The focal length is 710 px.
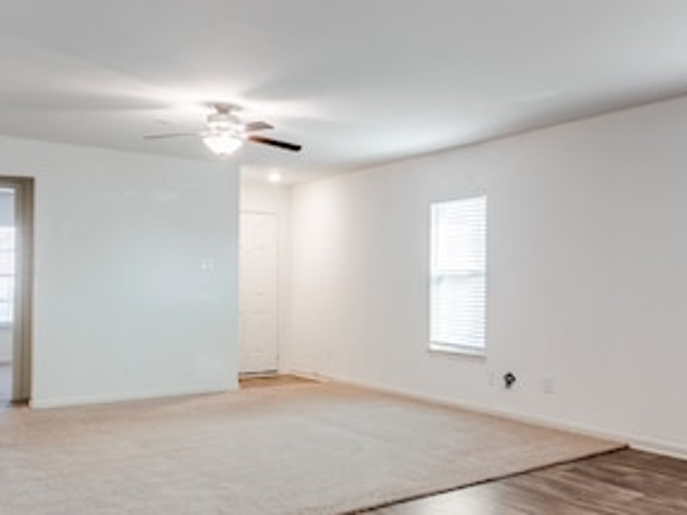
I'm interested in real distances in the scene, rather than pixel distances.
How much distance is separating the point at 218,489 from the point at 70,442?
73.8 inches

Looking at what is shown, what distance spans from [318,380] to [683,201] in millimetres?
5289

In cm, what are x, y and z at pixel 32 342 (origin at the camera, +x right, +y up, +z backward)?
(-285, -80, -733)

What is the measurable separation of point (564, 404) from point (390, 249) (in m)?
2.85

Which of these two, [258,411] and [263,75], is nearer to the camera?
[263,75]

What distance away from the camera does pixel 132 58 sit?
4.44 m

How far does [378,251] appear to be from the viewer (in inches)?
314

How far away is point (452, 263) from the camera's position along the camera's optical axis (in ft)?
22.9

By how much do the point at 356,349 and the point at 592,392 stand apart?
3.43m

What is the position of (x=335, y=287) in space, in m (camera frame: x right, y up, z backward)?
(-0.03, -0.36, -8.69)

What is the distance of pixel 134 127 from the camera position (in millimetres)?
6395

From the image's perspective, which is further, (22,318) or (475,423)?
(22,318)

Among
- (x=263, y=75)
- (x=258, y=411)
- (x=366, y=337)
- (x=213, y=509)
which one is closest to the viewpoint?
(x=213, y=509)

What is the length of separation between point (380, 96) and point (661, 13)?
218 cm

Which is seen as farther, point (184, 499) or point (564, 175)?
point (564, 175)

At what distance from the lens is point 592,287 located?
17.6ft

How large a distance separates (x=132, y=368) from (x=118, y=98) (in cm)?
329

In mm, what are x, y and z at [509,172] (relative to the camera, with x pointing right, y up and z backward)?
(1527, 766, -6225)

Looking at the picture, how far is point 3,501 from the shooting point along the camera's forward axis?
13.7ft

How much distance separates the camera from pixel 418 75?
4467 mm

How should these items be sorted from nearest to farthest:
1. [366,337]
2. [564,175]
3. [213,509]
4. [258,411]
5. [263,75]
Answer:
[213,509] < [263,75] < [564,175] < [258,411] < [366,337]

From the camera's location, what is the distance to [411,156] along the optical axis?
7.34 meters

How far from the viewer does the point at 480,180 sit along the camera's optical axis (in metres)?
6.56
